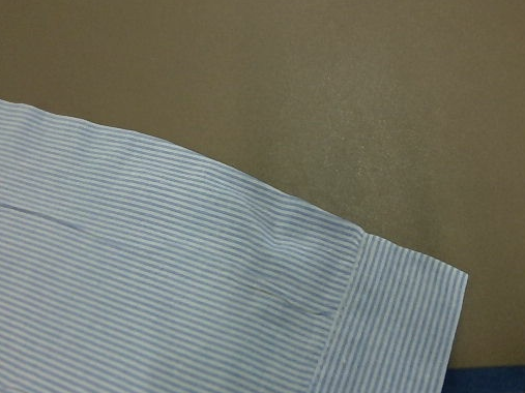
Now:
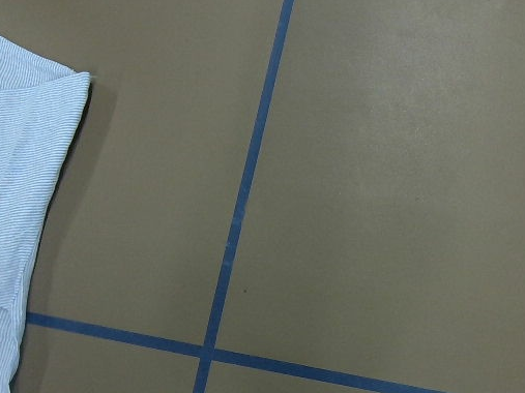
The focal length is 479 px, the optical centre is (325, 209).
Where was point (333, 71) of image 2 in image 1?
out of view
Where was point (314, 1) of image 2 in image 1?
out of view
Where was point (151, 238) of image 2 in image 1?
out of view
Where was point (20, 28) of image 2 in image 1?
out of view
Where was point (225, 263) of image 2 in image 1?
out of view
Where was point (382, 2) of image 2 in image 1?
out of view
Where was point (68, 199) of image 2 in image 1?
out of view
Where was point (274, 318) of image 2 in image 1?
out of view
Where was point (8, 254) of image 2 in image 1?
out of view
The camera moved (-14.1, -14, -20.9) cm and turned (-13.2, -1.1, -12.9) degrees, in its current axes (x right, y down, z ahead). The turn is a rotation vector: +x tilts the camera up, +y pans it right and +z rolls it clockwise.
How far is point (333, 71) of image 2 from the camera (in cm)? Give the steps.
Same point in image 1: out of view, so can't triangulate
Depth by eye ~ 45.9 cm
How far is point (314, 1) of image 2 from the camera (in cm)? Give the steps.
Same point in image 1: out of view, so can't triangulate
Depth by eye ~ 47.4 cm
